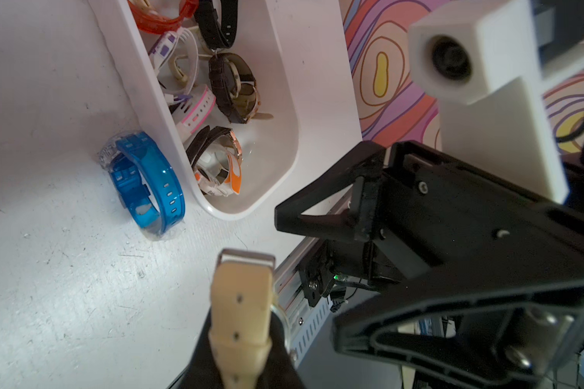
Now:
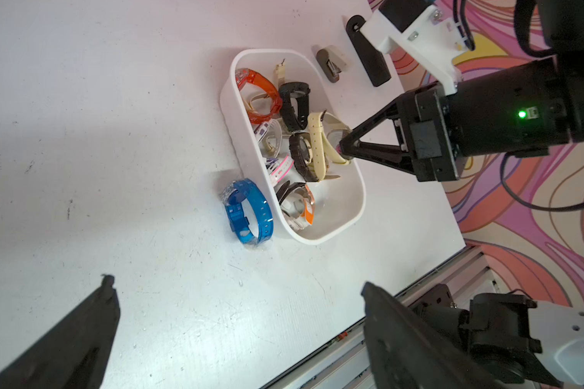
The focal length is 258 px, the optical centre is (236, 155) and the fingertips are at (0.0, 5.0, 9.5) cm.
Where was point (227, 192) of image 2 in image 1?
[107, 156]
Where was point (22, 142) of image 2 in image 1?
out of view
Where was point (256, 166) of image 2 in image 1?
[154, 109]
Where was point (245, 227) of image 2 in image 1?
[144, 199]
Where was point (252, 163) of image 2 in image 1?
[148, 105]
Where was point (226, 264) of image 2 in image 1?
[118, 254]
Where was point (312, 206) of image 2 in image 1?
[239, 162]
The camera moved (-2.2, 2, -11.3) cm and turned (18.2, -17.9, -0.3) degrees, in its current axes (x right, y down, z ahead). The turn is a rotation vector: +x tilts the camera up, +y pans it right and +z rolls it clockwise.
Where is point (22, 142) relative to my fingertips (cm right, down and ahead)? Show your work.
Match in image 1: out of view, so can't triangulate
Estimated depth ≈ 24.9 cm
Right of the camera = (x − centre x) × depth / focal length = (22 − 236) × 24.9 / 258 = -20.7 cm
Down from the camera = (y − centre y) × depth / focal length = (142 − 155) × 24.9 / 258 = -1.3 cm
Offset = (right, down, depth) − fingertips = (-20.7, -1.3, 24.9) − (0.0, 5.0, 9.5) = (-20.7, -6.3, 15.4) cm
If I closed now, would that point be between the fingertips? no
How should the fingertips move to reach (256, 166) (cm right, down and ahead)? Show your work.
Match in image 1: (154, 109)
Lens distortion: small, but non-square pixels can throw off triangulation
Estimated depth ≈ 31.4 cm
Right of the camera = (x − centre x) × depth / focal length = (256 − 236) × 31.4 / 258 = 2.4 cm
Down from the camera = (y − centre y) × depth / focal length = (166 − 155) × 31.4 / 258 = 1.3 cm
Offset = (right, down, depth) − fingertips = (2.4, 1.3, 31.4) − (0.0, 5.0, 9.5) = (2.4, -3.7, 21.9) cm
If I closed now, would that point be between the fingertips? no
